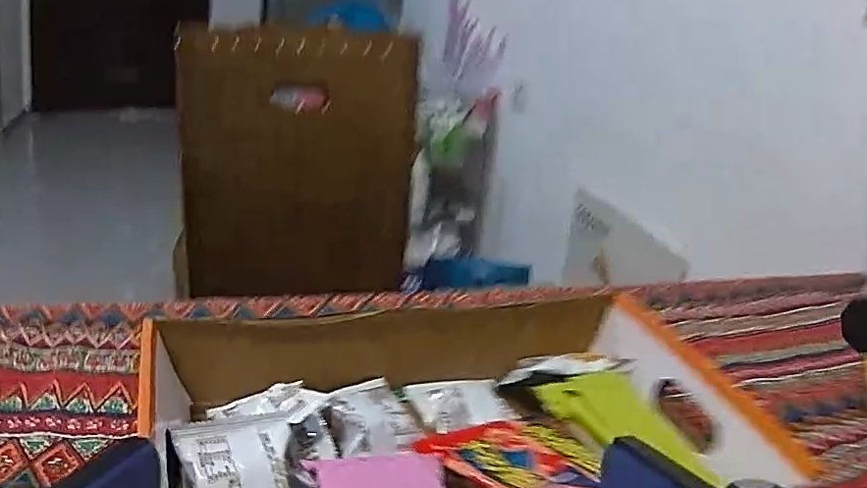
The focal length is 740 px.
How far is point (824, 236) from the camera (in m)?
0.92
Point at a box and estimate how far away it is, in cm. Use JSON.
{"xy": [298, 123], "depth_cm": 114.9}
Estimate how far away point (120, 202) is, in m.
2.95
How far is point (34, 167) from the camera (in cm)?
332.2
